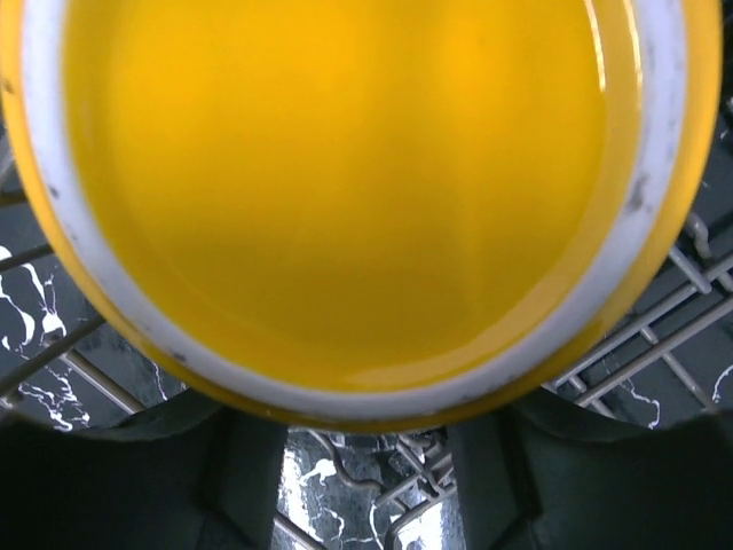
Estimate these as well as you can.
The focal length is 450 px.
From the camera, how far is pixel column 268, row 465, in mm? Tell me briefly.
From the lens, pixel column 268, row 465 is about 113 mm away.
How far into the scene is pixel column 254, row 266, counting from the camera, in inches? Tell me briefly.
The distance from the camera to pixel column 254, row 266 is 2.8 in.
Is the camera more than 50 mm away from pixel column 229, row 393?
Yes
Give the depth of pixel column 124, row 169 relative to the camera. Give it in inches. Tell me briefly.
The distance from the camera to pixel column 124, row 169 is 2.6 in.
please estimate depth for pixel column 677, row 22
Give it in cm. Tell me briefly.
The z-distance from the camera to pixel column 677, row 22 is 5.0 cm.
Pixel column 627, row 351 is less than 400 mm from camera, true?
Yes
